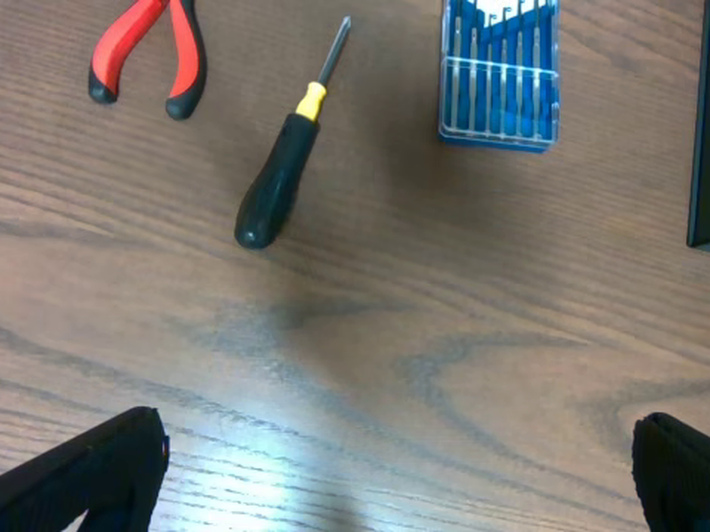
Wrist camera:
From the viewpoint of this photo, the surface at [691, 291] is 27.4 centimeters away.
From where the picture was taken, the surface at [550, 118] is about 27.5 centimeters away.
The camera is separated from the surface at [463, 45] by 28.2 centimeters.
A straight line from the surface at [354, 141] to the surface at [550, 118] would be 11.7 centimeters long.
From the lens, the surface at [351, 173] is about 27.5 centimeters away.
